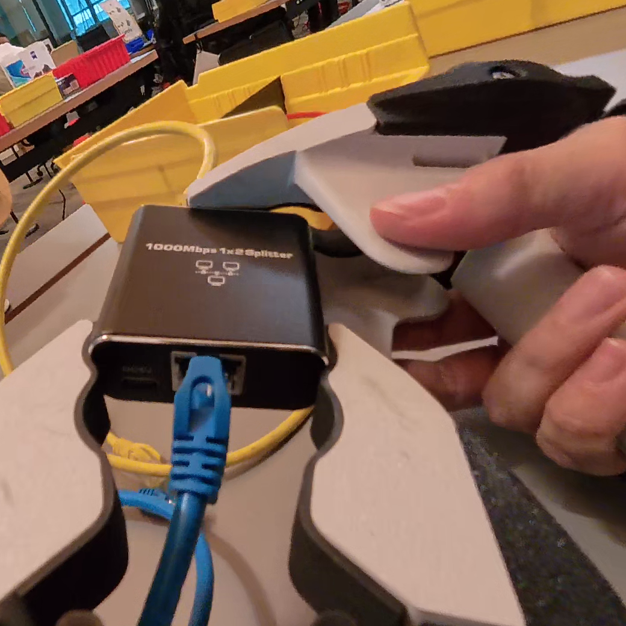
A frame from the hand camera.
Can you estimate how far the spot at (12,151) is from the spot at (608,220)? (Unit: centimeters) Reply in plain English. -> Measured in 3D, the distance from the spot at (608,220) to the spot at (12,151) is 216.3 cm.
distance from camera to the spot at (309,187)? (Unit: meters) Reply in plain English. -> Relative to the camera, the spot at (309,187) sits at a depth of 0.140 m.
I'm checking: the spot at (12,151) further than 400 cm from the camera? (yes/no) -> No.
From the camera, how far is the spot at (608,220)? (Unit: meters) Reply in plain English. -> The range from the camera to the spot at (608,220) is 0.136 m.
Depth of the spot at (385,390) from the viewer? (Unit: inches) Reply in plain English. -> The distance between the lens and the spot at (385,390) is 4.0 in.
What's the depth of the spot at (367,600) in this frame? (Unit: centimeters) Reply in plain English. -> From the lens, the spot at (367,600) is about 6.4 cm away.
